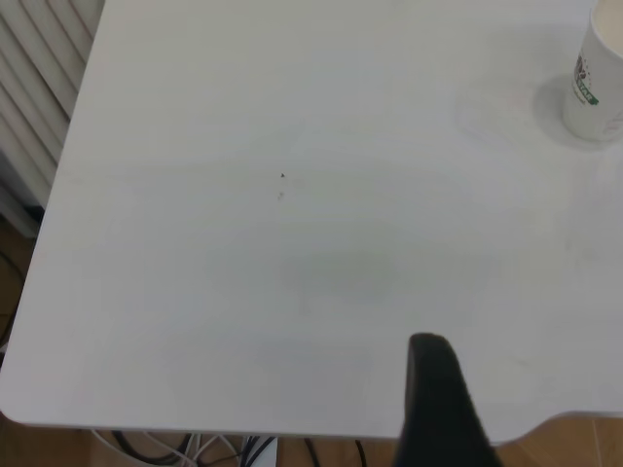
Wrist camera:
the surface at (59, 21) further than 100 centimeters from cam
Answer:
No
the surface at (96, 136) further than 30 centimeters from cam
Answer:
Yes
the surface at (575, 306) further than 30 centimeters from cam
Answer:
Yes
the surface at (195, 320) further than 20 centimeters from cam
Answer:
Yes
